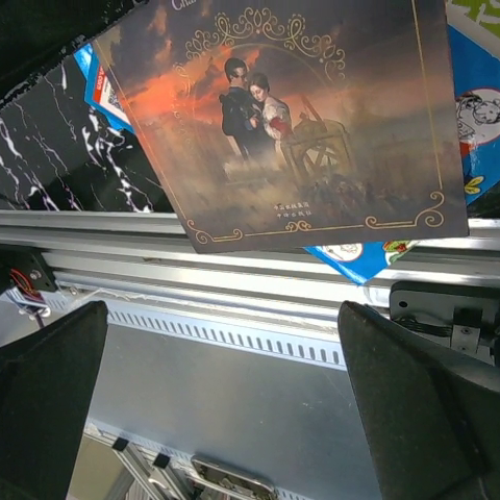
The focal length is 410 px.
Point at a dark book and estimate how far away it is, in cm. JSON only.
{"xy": [295, 122], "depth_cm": 16.9}
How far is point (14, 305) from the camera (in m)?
0.65
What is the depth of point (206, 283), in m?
0.40
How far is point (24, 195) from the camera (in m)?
0.45
